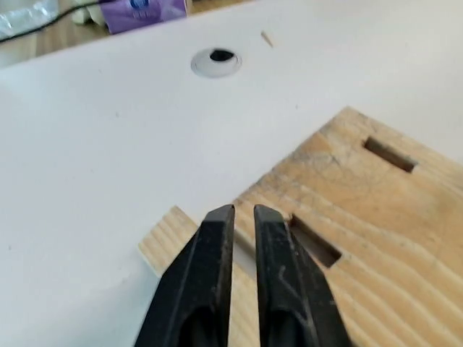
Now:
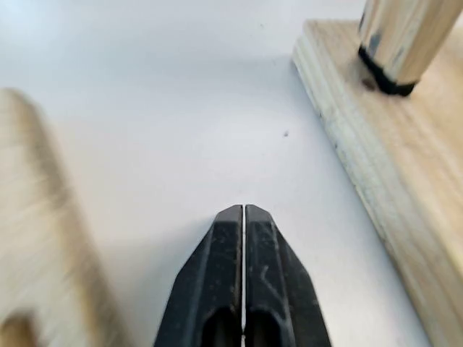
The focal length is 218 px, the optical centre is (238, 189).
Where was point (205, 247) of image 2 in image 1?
on the gripper
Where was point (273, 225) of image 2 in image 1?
on the gripper
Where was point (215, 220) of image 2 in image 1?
on the gripper
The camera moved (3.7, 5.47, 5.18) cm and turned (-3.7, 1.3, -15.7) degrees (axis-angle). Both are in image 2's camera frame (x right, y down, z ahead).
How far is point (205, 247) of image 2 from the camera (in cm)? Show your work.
In image 1: it moves with the camera, so can't triangulate
Depth by eye ≈ 6.6 cm
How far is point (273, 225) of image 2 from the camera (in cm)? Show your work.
In image 1: it moves with the camera, so can't triangulate
Depth by eye ≈ 7.5 cm
